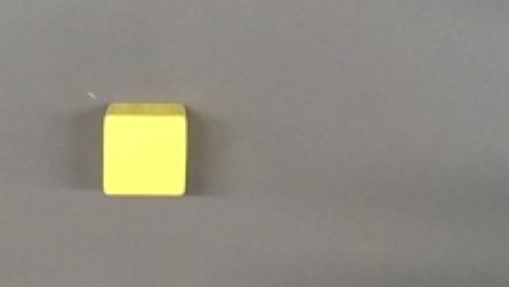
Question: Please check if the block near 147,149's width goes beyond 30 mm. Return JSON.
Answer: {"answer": true}

